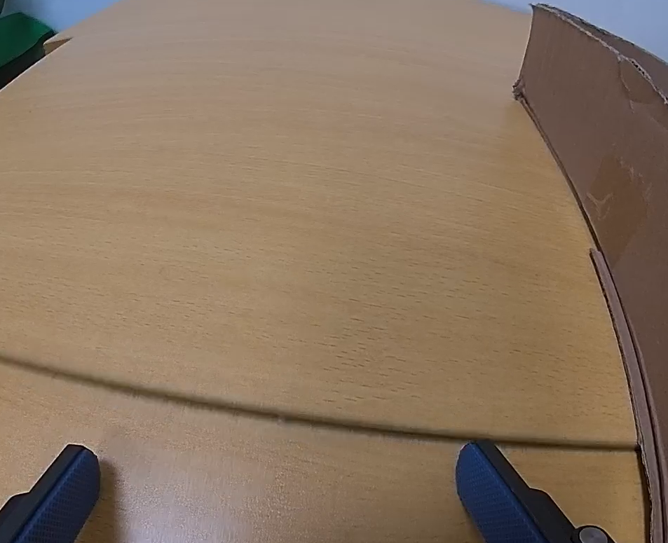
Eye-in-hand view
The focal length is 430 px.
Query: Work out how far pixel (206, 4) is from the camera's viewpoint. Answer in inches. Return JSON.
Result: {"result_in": 17.5}
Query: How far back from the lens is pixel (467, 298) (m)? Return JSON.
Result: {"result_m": 0.153}
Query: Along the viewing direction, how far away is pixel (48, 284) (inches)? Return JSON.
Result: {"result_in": 5.5}
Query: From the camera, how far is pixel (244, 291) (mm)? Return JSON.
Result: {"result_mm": 145}
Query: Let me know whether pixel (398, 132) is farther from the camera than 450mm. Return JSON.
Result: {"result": false}
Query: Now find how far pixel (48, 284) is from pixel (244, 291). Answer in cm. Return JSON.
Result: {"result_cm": 7.8}
